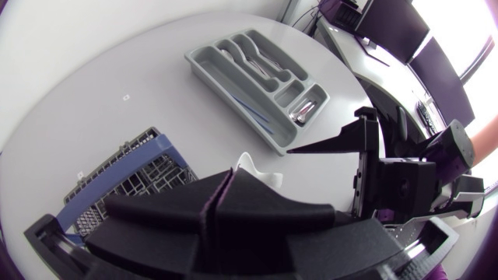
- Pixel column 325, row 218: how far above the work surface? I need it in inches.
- Approximately 12.8 in.
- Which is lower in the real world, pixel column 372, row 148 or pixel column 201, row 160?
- Pixel column 201, row 160.
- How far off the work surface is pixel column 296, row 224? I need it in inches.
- Approximately 12.6 in.
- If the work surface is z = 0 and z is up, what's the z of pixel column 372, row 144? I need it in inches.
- Approximately 10.5 in.
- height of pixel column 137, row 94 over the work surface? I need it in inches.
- Approximately 0.0 in.
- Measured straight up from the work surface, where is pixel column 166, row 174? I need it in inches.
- Approximately 4.7 in.
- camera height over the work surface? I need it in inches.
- Approximately 14.3 in.
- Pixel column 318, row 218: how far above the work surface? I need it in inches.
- Approximately 12.8 in.
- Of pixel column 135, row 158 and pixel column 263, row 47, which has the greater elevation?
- Pixel column 135, row 158.
